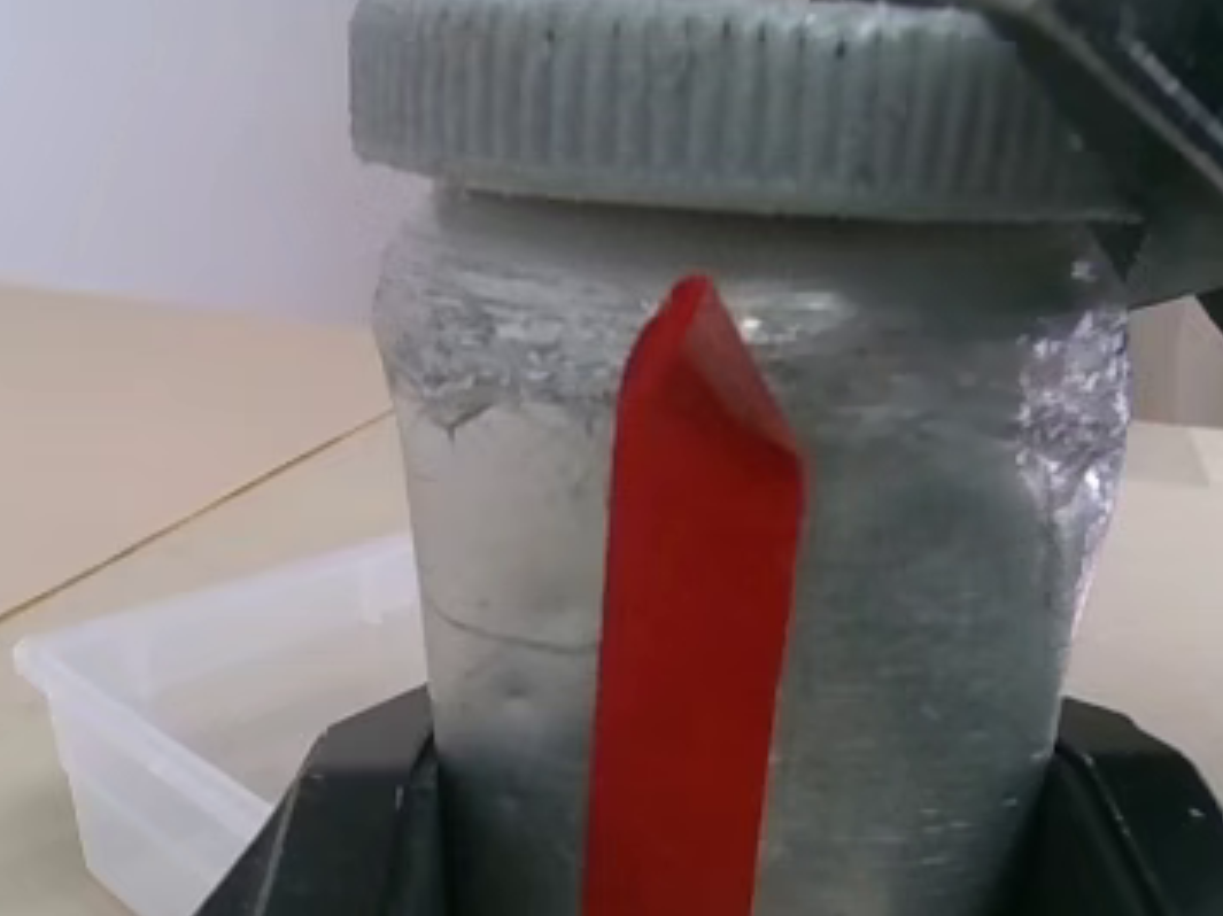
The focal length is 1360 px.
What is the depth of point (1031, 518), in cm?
6.8
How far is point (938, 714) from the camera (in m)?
0.070
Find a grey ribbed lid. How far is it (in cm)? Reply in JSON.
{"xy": [707, 98], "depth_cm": 6.1}
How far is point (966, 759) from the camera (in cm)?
7.3
